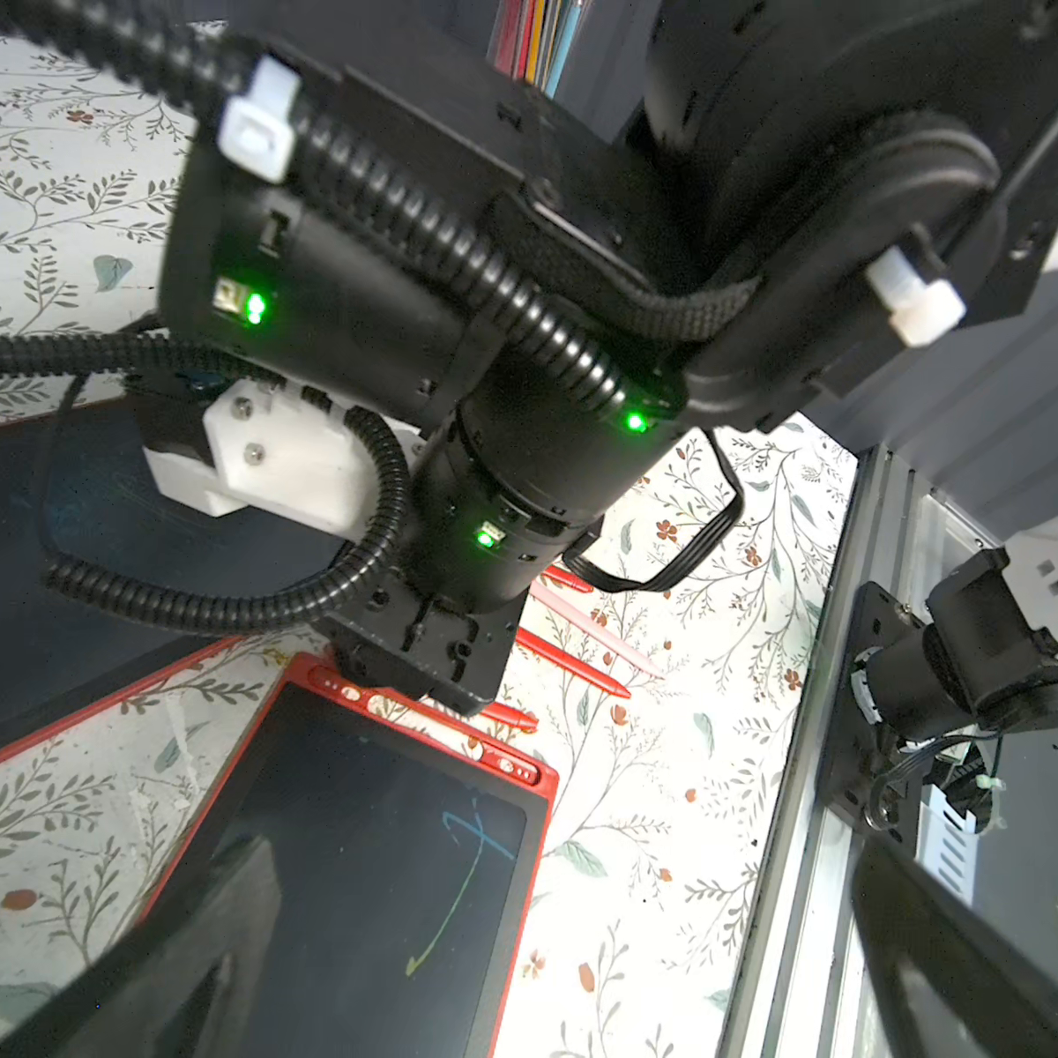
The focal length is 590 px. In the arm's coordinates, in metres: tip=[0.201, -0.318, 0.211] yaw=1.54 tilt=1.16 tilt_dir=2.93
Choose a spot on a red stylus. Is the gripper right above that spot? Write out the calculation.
Red stylus: at (592, 677)
Going straight down, the gripper lands at: (375, 954)
Error right in the image: about 0.100 m
Error up in the image: about 0.128 m
Image right, in the arm's axes = (cos(yaw), sin(yaw)) = (cos(1.54), sin(1.54)) = (0.031, 1.000)
Image up, in the arm's axes = (-sin(yaw), cos(yaw)) = (-1.000, 0.031)
Move = error right * image right + error up * image up = 0.100 * (0.031, 1.000) + 0.128 * (-1.000, 0.031) = (-0.125, 0.104) m
Goal = tip + move = (0.201, -0.318) + (-0.125, 0.104) = (0.076, -0.214) m
Length of the move = sqrt((-0.125)^2 + 0.104^2) = 0.163 m
Lined up (within 0.02 m)? 0.163 >= 0.02, so no
